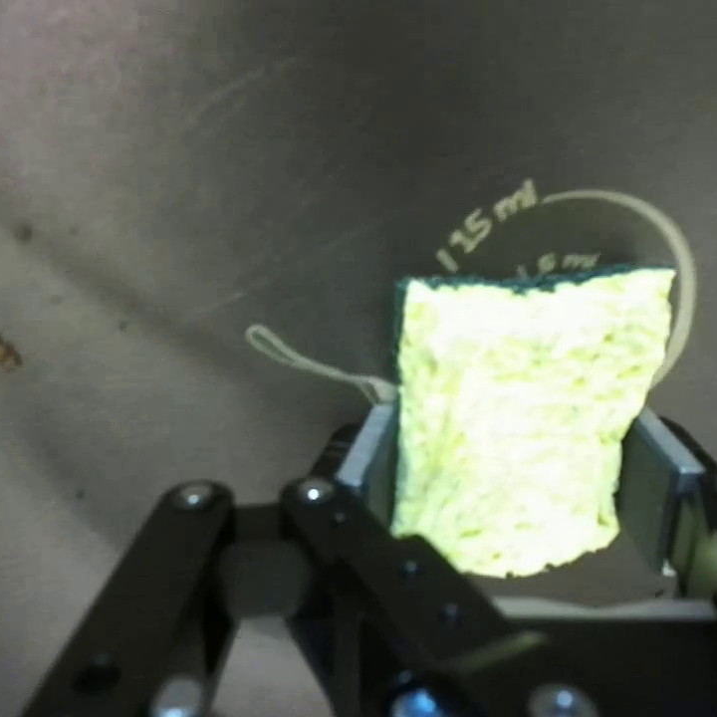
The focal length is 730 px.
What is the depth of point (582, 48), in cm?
12.5
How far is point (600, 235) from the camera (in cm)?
14.4
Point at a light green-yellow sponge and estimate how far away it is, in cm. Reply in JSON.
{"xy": [531, 359], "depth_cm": 13.7}
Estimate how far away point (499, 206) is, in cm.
14.0
